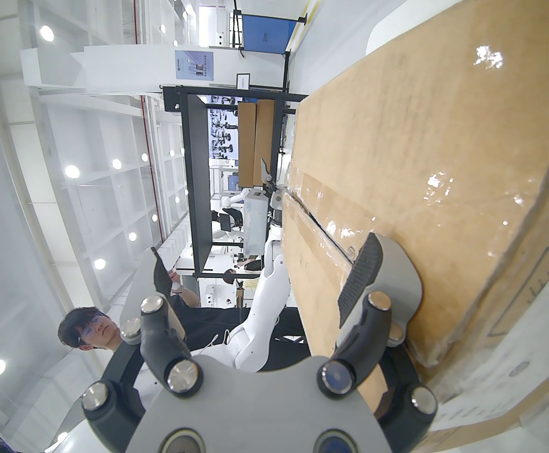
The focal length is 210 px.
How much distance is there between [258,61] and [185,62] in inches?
42.26

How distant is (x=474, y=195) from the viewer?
6.2 cm

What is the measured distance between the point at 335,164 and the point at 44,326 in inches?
182.95

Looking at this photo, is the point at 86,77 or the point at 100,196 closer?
the point at 86,77

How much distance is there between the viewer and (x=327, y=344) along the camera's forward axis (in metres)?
0.172

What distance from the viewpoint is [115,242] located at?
4166mm

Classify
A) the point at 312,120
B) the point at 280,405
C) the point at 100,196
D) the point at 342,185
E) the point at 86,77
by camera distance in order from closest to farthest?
the point at 280,405 < the point at 342,185 < the point at 312,120 < the point at 86,77 < the point at 100,196

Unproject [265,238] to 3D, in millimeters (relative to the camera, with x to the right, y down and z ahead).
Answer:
(-21, 60, 897)

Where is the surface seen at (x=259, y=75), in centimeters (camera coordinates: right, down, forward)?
(-15.6, -220.4, 295.9)

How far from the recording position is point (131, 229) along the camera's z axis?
453.0 cm

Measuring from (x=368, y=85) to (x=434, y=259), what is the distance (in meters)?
0.102

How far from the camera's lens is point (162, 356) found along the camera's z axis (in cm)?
6.4

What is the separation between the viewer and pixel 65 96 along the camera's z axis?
3053 millimetres

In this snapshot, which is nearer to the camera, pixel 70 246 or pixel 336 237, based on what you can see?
pixel 336 237

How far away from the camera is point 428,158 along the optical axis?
3.05 inches

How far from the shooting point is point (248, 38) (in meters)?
2.611

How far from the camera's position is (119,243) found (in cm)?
424.6

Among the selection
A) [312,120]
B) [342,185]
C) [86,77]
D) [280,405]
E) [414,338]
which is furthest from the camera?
[86,77]

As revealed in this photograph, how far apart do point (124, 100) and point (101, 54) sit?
1.199m

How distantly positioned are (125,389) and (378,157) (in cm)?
14.3

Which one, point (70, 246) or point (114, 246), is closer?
point (70, 246)

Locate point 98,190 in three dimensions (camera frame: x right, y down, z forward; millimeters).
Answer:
(-3216, -660, 3806)

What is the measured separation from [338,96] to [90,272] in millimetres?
4719
